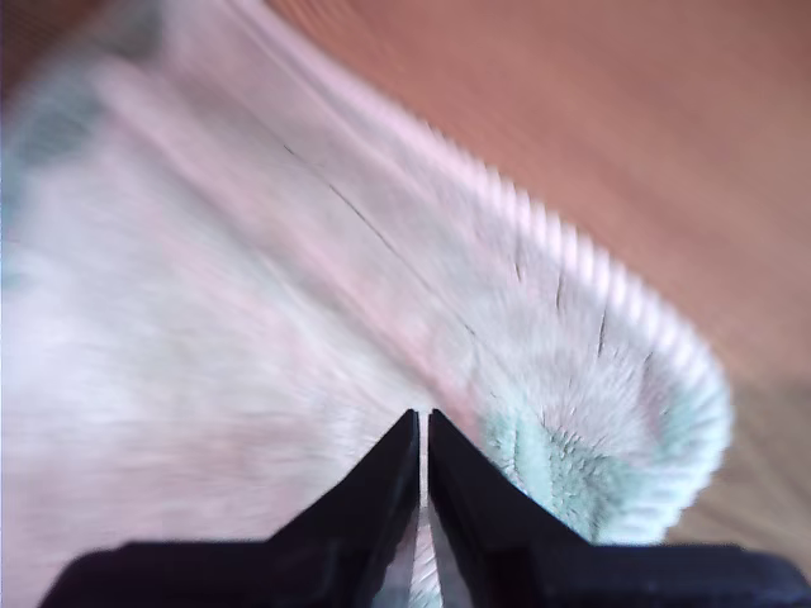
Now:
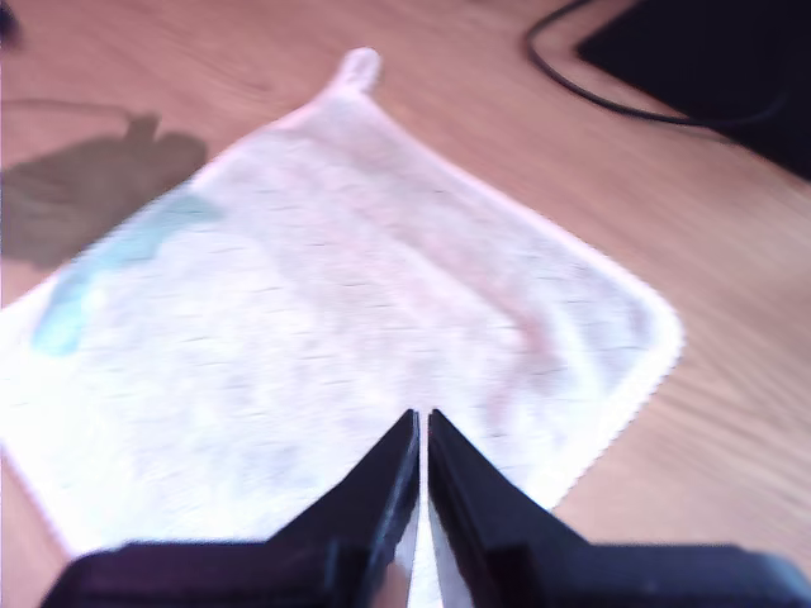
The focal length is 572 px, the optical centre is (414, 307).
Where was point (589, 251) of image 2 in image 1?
[581, 251]
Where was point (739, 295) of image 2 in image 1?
out of view
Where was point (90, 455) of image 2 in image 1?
out of view
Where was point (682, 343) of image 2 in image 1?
[729, 435]
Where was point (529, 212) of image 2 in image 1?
[485, 178]
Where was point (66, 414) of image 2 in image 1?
out of view
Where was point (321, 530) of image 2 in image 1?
on the gripper
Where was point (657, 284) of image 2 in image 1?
[694, 314]
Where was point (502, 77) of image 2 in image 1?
out of view
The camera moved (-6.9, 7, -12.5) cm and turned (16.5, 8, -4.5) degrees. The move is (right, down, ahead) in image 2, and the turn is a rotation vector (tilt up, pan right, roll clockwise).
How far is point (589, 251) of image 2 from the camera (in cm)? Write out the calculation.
Same point in image 1: (581, 251)
Lens distortion: small
Without the rotation = (581, 251) rotated by (-16.5, -8, 4.5) degrees = (496, 427)
Parallax in y = 427 - 251 = 176 px
Pixels from centre = 427 - 307 = 120 px
Depth = (focal length · move down - pixels from centre · move ahead) / parallax = (572 · 7 - 120 · (-12.5)) / 176 = (4004 - (-1500)) / 176 = 5504 / 176 = 31.3 cm
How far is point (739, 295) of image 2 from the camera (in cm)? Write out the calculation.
Same point in image 1: out of view, so can't triangulate
Depth by eye ≈ 29.0 cm
